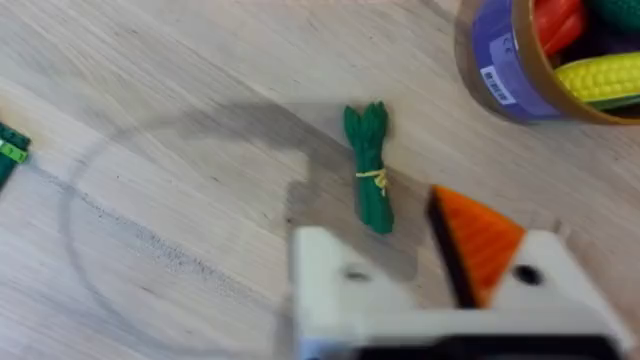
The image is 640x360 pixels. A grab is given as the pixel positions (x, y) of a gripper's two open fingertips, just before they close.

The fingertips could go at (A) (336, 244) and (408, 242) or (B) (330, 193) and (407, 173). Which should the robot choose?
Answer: B

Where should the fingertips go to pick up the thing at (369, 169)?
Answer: [[341, 173], [392, 163]]

